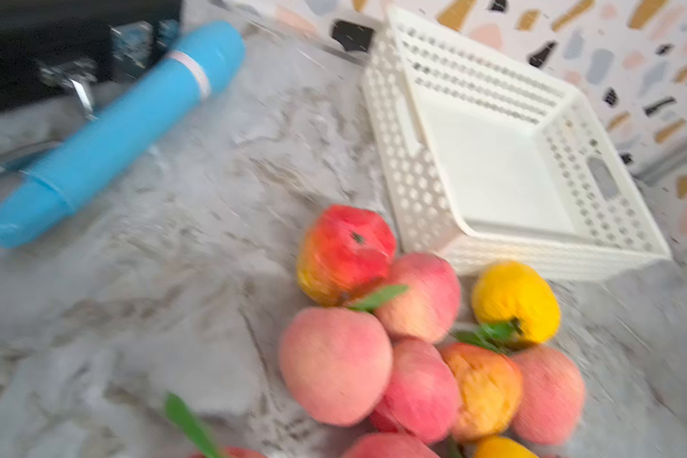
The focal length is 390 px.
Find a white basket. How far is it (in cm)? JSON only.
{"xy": [508, 177], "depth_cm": 50.3}
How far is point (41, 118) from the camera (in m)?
0.26
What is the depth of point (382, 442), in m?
0.23
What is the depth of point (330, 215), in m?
0.27
